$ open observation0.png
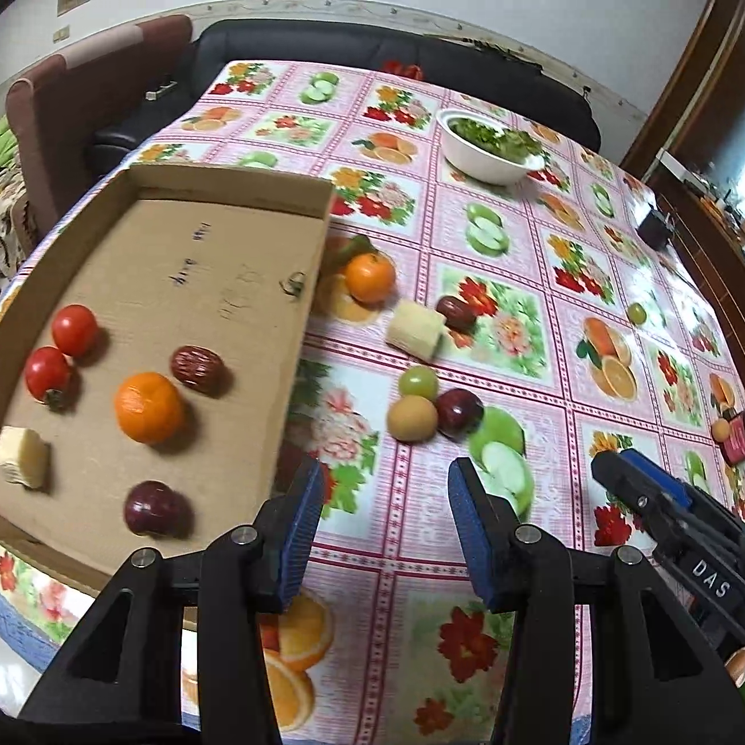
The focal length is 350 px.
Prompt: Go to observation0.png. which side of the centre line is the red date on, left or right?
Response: left

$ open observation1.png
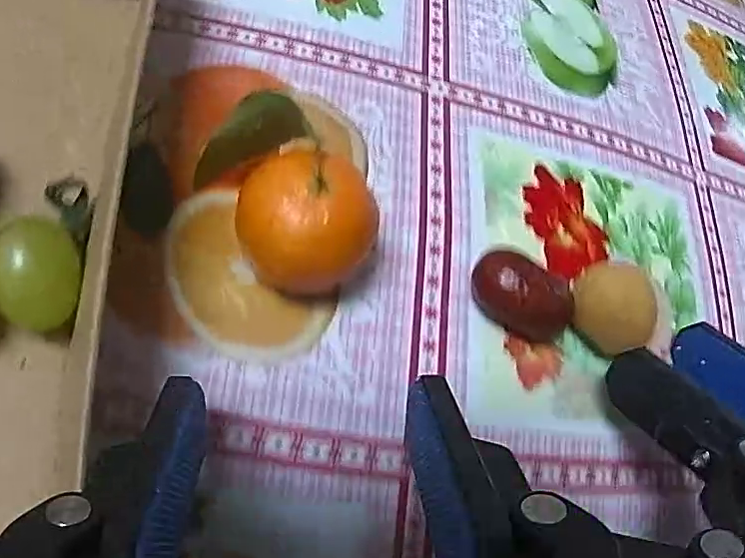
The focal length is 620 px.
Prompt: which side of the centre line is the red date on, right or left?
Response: right

